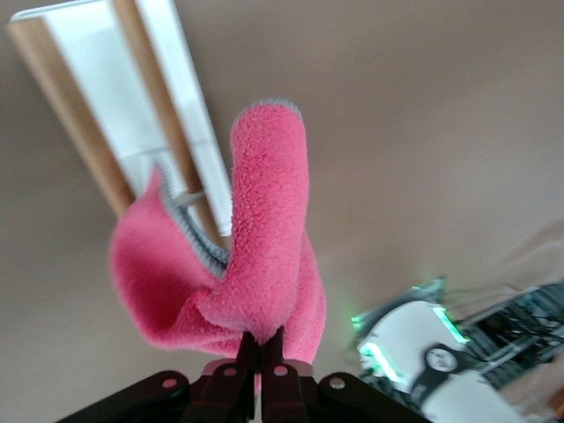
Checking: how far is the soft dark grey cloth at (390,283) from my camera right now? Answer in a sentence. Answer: I'd need a view that shows the soft dark grey cloth, and this one doesn't.
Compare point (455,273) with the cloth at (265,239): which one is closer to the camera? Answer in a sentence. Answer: That's the cloth at (265,239).
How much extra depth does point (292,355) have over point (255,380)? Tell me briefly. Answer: Around 3.2 centimeters, I think.
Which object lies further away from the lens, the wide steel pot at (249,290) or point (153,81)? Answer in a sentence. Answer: No wide steel pot in view, so I can't say.
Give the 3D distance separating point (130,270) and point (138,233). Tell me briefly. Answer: 1.8 centimeters or so.
